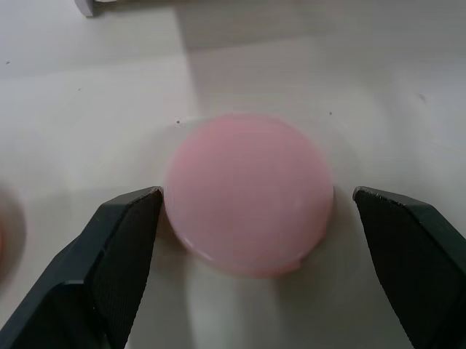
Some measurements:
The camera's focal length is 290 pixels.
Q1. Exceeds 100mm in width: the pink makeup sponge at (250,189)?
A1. no

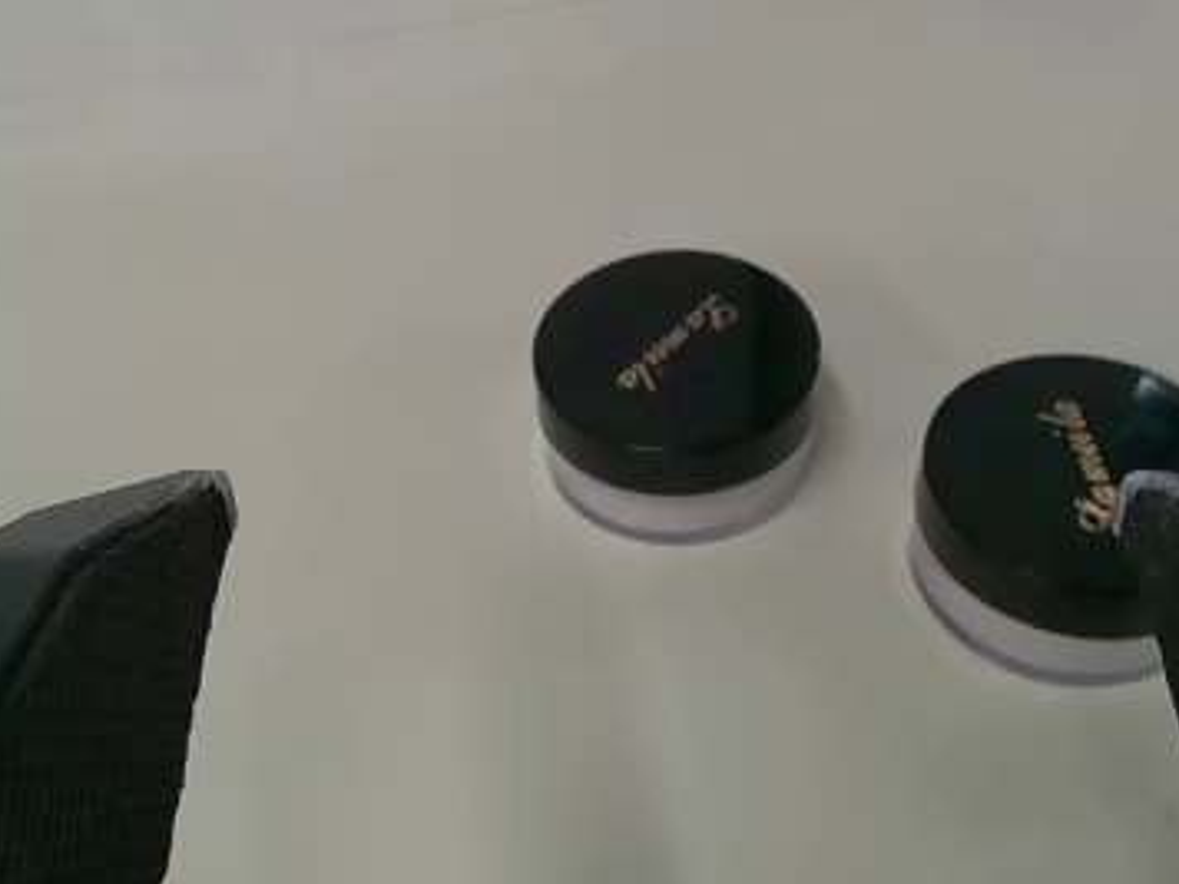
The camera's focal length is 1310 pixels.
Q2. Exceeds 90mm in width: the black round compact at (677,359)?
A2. no

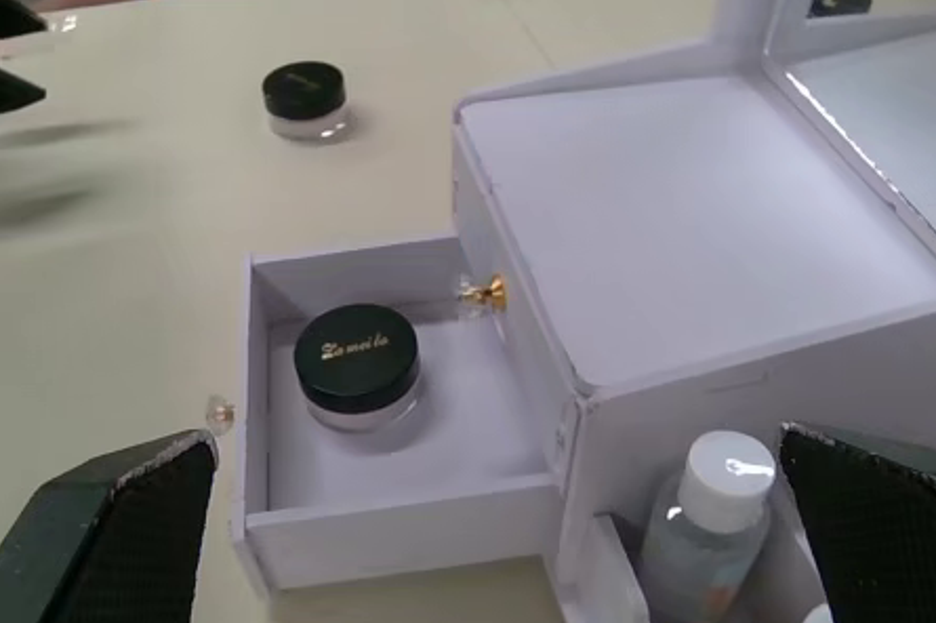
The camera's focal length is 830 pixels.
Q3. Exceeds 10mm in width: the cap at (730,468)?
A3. yes

